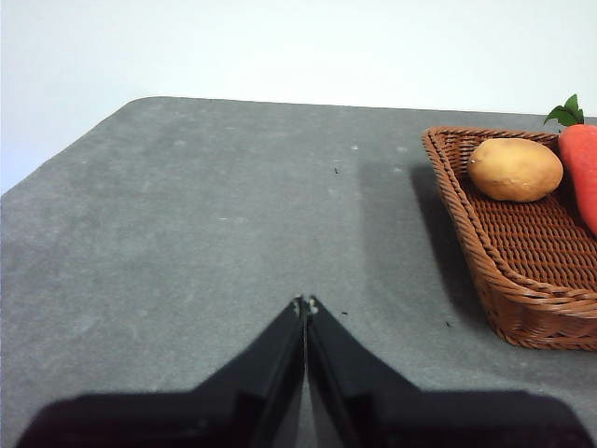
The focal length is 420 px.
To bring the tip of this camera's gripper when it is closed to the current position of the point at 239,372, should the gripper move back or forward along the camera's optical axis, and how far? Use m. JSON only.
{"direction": "back", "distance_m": 0.048}

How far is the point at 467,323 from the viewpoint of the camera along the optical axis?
0.296 m

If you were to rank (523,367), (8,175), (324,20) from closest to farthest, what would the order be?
(523,367)
(324,20)
(8,175)

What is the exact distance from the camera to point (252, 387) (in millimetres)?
79

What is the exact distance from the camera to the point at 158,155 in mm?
517

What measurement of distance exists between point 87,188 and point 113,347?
0.768 ft

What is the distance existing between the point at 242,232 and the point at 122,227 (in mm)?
107

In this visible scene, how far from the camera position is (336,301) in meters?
0.309

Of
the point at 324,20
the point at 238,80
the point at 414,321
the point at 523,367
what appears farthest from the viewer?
the point at 238,80

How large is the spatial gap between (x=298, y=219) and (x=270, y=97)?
40.0 centimetres

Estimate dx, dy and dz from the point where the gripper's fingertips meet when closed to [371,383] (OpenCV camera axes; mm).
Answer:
(13, 3, -52)

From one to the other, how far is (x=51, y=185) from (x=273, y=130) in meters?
0.294

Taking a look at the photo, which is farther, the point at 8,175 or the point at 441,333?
the point at 8,175

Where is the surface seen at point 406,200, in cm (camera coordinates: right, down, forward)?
(10.6, -2.6, 44.6)

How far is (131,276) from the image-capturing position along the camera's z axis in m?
0.322

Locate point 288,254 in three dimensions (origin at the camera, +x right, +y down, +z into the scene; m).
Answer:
(-0.014, 0.025, 0.355)

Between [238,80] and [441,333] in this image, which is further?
[238,80]

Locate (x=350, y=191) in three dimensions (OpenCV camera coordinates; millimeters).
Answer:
(48, -36, 458)

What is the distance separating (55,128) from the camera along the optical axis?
77.7 centimetres

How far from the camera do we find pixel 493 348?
27.7 cm

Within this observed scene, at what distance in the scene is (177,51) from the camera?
2.301 ft

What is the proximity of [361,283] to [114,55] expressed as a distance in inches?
24.34

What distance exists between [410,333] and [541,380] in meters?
0.080

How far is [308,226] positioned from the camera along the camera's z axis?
39.4 cm

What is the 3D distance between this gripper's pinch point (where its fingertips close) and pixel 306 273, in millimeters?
202

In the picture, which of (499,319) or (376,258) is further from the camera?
(376,258)

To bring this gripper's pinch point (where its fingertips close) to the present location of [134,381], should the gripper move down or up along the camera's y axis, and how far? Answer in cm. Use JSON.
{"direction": "down", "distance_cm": 6.3}
